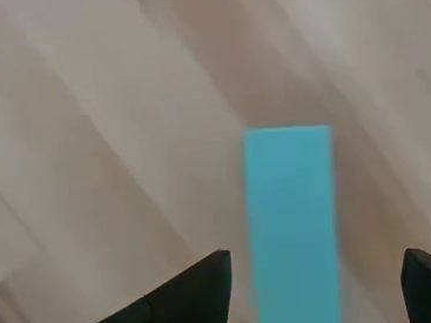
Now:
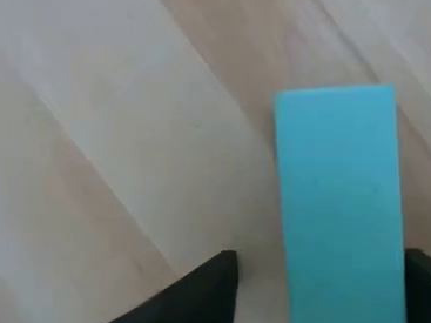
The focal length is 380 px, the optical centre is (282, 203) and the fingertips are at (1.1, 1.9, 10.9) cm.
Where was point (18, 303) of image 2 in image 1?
[70, 281]
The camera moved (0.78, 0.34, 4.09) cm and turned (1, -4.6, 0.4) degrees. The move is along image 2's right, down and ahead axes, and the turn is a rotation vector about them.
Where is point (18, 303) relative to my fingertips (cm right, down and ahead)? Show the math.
Same point in image 1: (70, 281)
Lens distortion: small
With the camera's turn undone = (70, 281) rotated by (-1, 4.6, -0.4) degrees = (108, 286)
Parallax in x = 108 - 18 = 90 px
Pixels from centre = 108 - 282 = -174 px
Depth = (focal length * move right - pixels from centre * move ahead) / parallax = (380 * 0.78 - (-174) * 4.09) / 90 = (296.4 - (-711.66)) / 90 = 1008.06 / 90 = 11.2 cm
Right of the camera = (x - centre x) * depth / focal length = (18 - 282) * 11.2 / 380 = -7.8 cm
Down from the camera = (y - centre y) * depth / focal length = (303 - 203) * 11.2 / 380 = 2.9 cm
From the fingertips = (right, down, depth) - fingertips = (-7.8, 2.9, 11.2) - (1.1, 1.9, 10.9) = (-8.9, 1.0, 0.3) cm
Is that point where the fingertips would close? no
